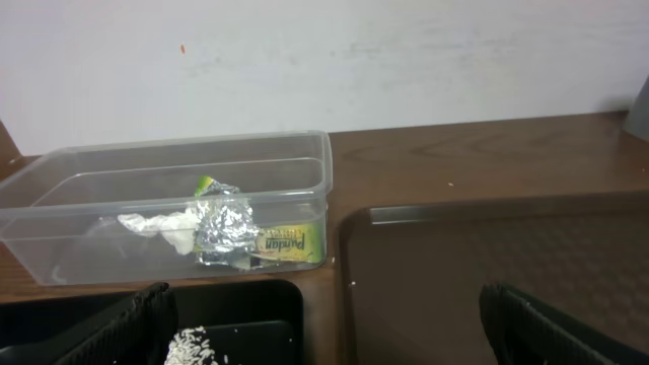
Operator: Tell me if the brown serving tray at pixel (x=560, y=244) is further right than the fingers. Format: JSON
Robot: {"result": true}
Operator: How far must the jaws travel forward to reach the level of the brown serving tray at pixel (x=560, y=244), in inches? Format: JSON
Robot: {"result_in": 8.0}
